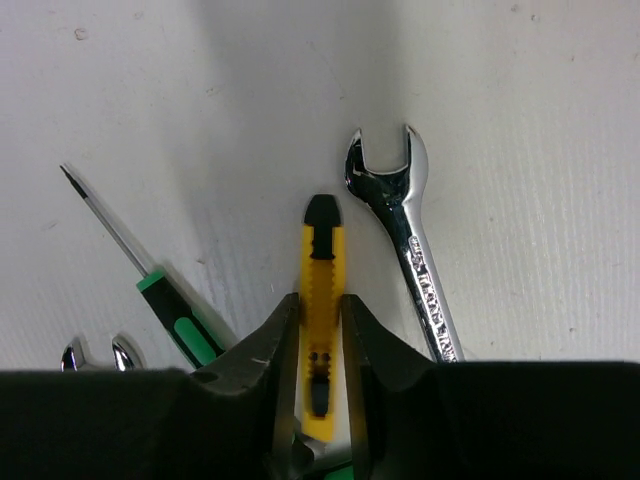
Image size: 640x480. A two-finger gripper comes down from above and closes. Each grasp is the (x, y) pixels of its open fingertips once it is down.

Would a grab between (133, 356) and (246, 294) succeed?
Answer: Yes

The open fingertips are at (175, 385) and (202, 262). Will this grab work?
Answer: No

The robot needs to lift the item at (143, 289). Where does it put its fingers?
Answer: [[111, 342], [256, 290]]

